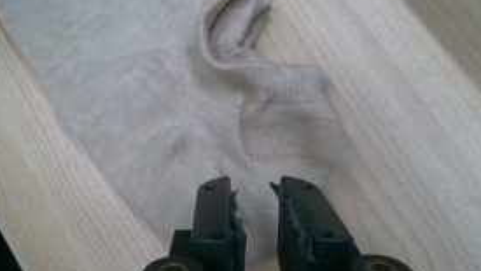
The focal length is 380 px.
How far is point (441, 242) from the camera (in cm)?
13.0
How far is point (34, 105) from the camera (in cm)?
15.1
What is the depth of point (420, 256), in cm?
13.0
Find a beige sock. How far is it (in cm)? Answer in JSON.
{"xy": [186, 112], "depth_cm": 14.4}
